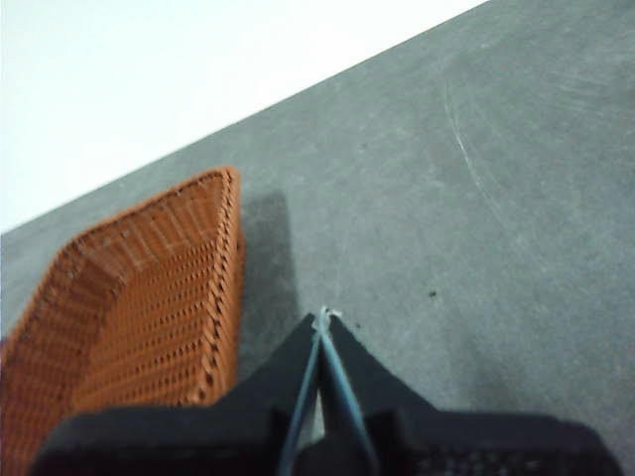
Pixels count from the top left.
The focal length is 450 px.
Seen from the camera, the brown wicker basket seen at (139, 307) lies at a depth of fifteen inches.
Relative to the camera, point (265, 112) sits at a depth of twenty-eight inches.
Point (422, 140) lies at roughly eighteen inches from the camera.
Point (213, 16) and the brown wicker basket seen at (139, 307) are eighteen inches apart.
